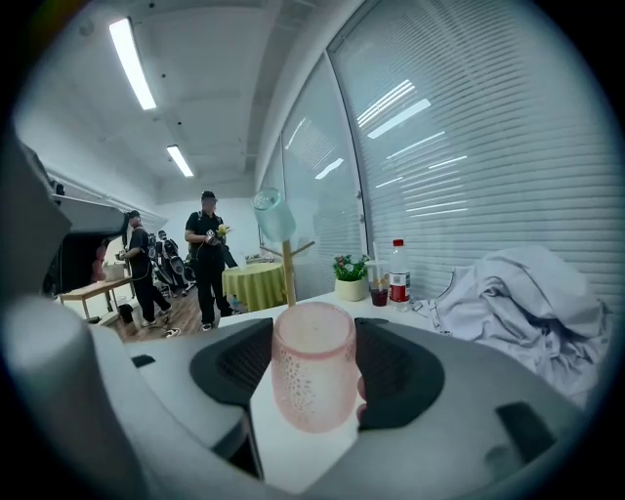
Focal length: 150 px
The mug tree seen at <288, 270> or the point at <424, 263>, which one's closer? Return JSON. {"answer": "mug tree seen at <288, 270>"}
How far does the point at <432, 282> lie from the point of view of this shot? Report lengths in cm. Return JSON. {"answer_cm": 40}
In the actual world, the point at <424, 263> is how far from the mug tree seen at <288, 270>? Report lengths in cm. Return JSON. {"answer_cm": 44}
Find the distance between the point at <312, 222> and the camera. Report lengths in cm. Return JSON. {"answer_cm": 108}
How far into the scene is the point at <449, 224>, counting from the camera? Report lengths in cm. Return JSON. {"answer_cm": 34}
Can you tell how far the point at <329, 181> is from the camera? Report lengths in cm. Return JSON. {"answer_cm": 83}
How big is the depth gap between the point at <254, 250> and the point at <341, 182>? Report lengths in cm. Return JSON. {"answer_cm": 350}
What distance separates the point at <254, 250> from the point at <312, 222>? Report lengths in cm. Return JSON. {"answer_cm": 364}
